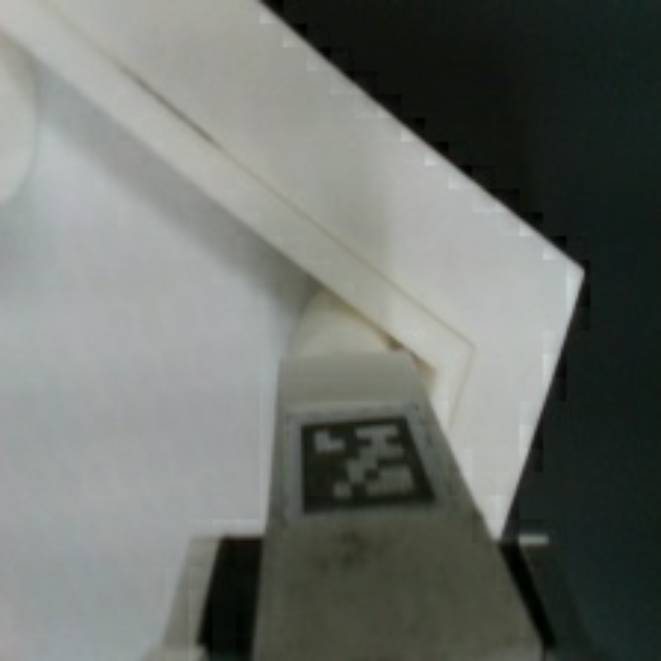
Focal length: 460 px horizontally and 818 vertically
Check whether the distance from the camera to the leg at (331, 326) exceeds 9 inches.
no
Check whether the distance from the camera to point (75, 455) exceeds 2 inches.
yes
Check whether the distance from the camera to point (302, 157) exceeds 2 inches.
yes
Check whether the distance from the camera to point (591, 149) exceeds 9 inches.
no
